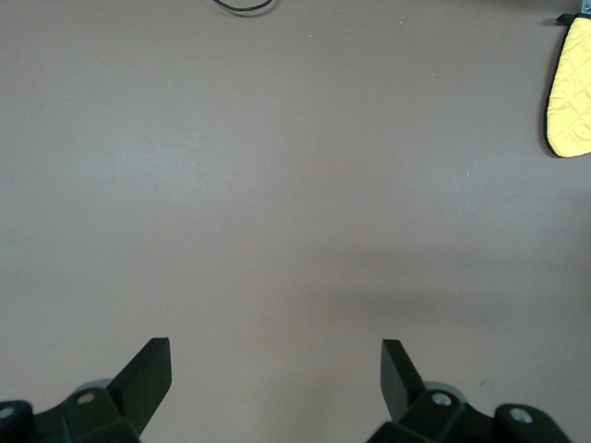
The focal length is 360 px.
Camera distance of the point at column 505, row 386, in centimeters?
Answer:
63.9cm
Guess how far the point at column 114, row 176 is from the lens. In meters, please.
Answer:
0.603m
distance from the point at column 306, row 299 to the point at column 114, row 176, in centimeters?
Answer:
38.7cm
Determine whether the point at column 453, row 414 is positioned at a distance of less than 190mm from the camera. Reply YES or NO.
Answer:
YES
